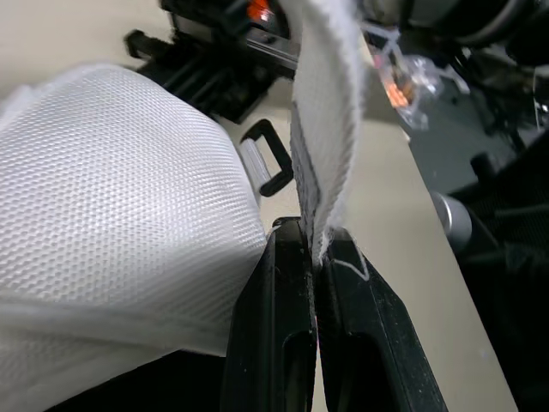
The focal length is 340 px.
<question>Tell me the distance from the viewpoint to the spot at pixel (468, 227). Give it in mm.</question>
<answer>382</answer>
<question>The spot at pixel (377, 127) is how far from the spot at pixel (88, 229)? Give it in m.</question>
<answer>0.240</answer>
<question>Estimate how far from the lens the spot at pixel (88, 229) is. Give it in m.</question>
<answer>0.074</answer>
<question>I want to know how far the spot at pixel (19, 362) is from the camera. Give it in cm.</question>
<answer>6.5</answer>
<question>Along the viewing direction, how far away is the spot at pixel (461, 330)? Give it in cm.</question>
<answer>19.3</answer>
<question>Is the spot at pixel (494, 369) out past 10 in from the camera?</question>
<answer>no</answer>
